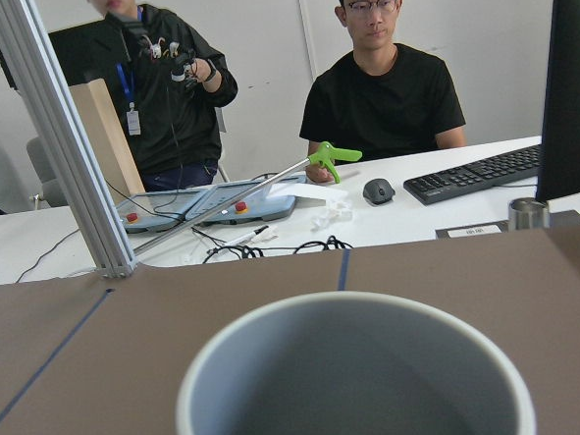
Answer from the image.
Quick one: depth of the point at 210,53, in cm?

It's roughly 169.9 cm from the lens.

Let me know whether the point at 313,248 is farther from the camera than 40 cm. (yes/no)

Yes.

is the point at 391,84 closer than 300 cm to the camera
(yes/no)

Yes.

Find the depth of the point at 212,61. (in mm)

1709 mm, roughly.

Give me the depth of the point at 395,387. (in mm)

About 156 mm.

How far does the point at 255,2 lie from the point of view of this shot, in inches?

Approximately 91.8 in.

